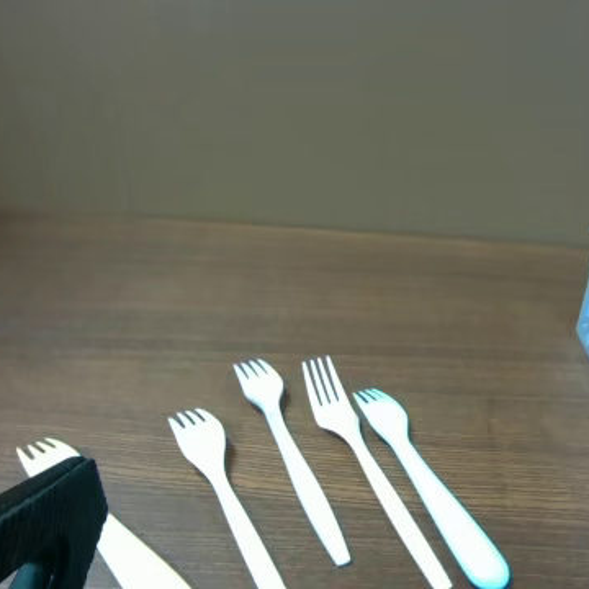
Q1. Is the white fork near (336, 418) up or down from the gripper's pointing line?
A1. down

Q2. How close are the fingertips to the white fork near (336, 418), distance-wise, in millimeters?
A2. 256 millimeters

